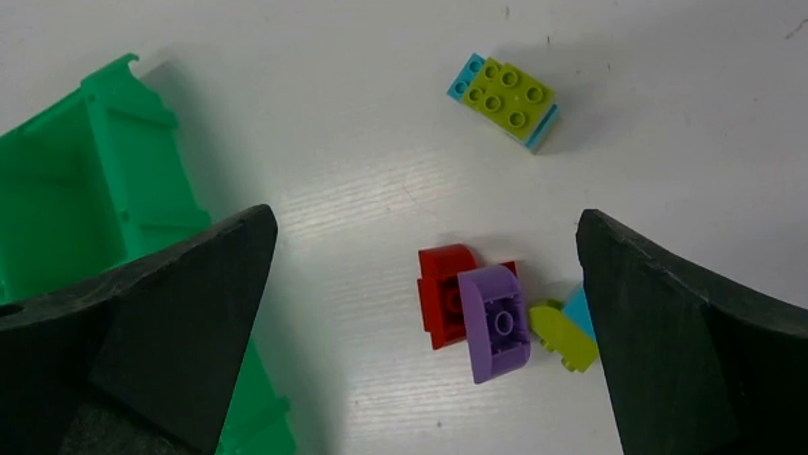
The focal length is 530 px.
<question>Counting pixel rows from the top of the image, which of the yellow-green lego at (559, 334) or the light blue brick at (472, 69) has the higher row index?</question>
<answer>the yellow-green lego</answer>
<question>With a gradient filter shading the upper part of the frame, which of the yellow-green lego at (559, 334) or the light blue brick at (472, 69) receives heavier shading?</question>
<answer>the light blue brick</answer>
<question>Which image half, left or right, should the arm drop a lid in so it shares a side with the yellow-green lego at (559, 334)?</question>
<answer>right</answer>
